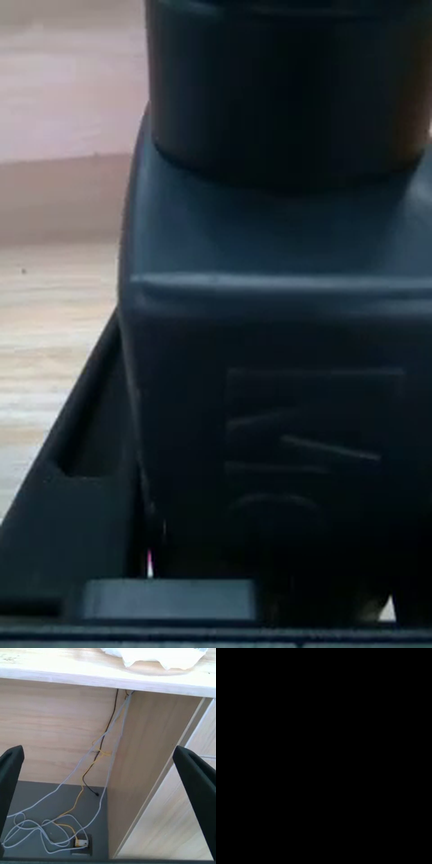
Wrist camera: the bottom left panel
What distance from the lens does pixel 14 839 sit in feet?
3.316

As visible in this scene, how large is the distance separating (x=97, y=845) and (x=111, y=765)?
43.7 cm

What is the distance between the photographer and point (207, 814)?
0.340 feet

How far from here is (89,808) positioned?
1184 millimetres

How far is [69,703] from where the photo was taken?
88.1 cm

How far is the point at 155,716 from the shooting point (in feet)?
1.894

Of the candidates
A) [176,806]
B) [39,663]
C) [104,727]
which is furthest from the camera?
[104,727]

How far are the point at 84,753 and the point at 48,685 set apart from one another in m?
0.407

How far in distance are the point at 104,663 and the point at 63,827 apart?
96.3cm

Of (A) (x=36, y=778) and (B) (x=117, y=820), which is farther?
(A) (x=36, y=778)

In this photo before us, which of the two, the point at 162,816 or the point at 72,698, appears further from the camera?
the point at 72,698

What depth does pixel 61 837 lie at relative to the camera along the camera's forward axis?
105.7 centimetres

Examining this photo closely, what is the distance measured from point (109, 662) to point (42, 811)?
996 millimetres

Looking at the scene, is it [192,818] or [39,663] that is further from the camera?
[192,818]

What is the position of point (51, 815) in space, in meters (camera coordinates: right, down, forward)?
(-0.323, 0.343, 1.120)

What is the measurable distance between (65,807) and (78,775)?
205 millimetres

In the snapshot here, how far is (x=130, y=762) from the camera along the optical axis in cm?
78.1

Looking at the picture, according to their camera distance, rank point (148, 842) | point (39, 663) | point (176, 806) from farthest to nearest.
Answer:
point (148, 842) > point (176, 806) > point (39, 663)

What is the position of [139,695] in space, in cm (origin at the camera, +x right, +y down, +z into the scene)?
(10.8, -21.9, 74.6)

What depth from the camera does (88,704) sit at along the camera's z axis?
2.922 ft

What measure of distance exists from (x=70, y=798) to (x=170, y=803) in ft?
2.541

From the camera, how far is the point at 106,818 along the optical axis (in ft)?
3.816

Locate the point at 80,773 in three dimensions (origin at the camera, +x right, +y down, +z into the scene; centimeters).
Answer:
(-17.0, 10.8, 121.5)
